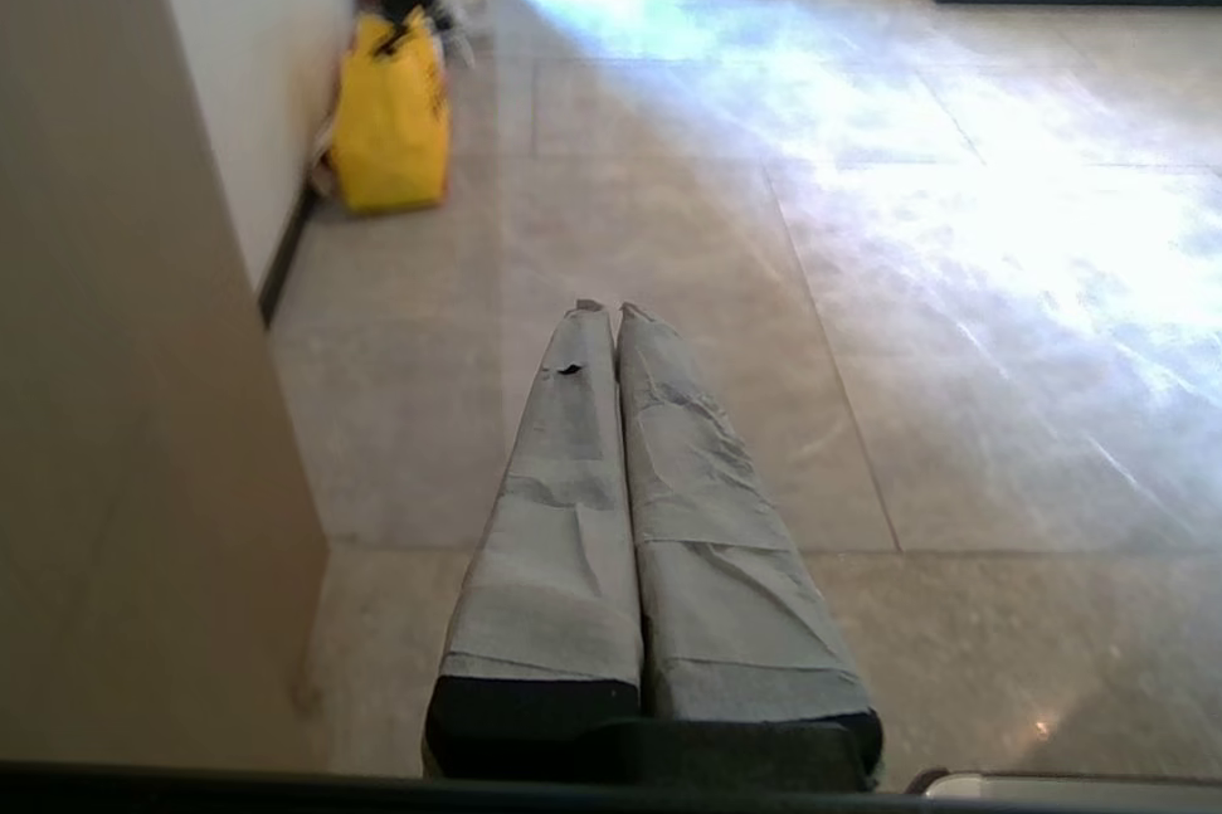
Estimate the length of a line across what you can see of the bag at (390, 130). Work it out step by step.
Actual span ≈ 28.9 cm
Edges: (390, 24), (390, 210)
Span in pixels = 210 − 24 = 186 px
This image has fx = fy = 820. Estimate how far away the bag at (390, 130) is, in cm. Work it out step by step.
Depth = focal length × actual span ÷ span in pixels = 820 × 28.9 ÷ 186 = 127.4 cm
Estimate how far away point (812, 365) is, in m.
1.086
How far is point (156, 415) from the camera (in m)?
0.390
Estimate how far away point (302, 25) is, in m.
1.312
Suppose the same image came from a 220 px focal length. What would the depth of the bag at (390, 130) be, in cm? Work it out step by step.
Depth = focal length × actual span ÷ span in pixels = 220 × 28.9 ÷ 186 = 34.2 cm
